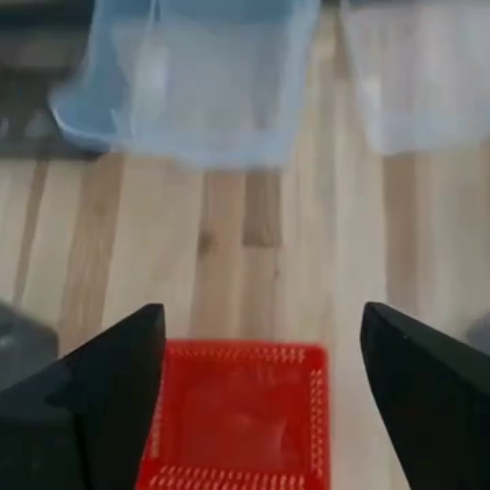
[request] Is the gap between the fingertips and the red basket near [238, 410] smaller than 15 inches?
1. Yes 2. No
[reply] 1
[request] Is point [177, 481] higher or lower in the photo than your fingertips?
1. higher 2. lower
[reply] 2
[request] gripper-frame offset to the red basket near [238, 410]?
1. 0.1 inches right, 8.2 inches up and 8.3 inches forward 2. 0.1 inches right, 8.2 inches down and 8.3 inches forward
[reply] 2
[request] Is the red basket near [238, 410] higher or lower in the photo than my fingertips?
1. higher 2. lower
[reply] 2
